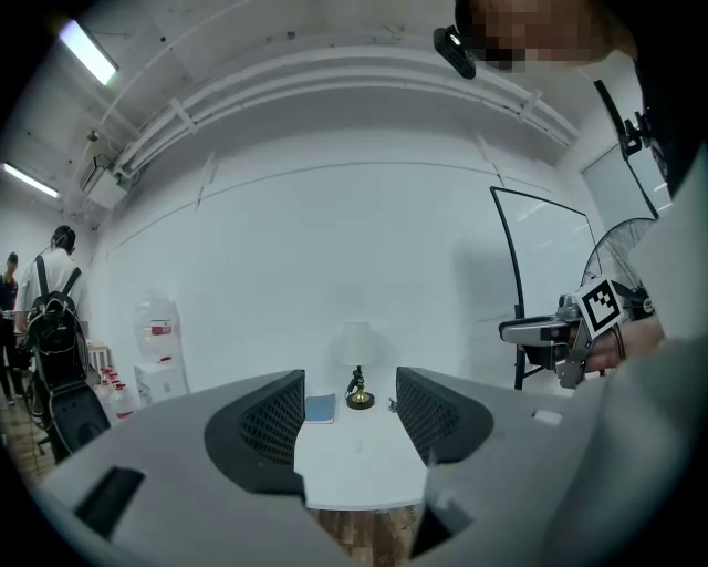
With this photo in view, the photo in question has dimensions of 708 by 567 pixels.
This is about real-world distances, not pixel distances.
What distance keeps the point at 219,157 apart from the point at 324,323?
80.00 inches

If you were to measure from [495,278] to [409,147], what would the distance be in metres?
1.161

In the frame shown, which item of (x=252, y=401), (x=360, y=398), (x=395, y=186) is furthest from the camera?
(x=395, y=186)

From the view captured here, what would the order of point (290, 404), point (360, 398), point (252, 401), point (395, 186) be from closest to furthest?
point (252, 401), point (290, 404), point (360, 398), point (395, 186)

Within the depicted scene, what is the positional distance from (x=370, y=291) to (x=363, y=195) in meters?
0.631

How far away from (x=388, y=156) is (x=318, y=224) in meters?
0.770

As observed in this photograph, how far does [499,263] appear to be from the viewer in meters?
0.878

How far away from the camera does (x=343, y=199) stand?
39.86 inches

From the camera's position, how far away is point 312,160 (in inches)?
43.39

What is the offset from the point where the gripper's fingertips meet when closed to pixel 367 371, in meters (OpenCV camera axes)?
(0.072, 0.403, 0.717)

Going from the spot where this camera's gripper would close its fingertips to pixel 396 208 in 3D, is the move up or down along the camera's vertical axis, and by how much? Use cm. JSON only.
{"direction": "up", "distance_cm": 53.6}

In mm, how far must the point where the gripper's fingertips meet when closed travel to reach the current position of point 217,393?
89

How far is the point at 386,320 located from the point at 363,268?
12.23 inches

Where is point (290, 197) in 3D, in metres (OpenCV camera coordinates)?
(-0.432, -0.610, 1.046)

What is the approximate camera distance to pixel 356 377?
0.717 m

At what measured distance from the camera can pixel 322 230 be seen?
980 mm

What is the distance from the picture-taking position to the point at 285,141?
1.178 metres

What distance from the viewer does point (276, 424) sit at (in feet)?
0.230

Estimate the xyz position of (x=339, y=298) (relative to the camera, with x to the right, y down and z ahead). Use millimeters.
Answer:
(-74, 71, 903)

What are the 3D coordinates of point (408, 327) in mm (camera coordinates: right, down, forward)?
(299, 223, 854)

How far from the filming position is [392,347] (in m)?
0.841

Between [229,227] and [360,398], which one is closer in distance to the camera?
[360,398]

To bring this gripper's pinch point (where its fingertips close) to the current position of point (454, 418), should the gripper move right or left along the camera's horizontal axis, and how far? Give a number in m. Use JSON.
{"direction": "right", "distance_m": 0.029}

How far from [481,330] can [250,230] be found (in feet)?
5.261

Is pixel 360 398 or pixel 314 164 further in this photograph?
pixel 314 164

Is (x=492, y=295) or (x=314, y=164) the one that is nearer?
(x=492, y=295)

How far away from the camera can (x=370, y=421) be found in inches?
21.87
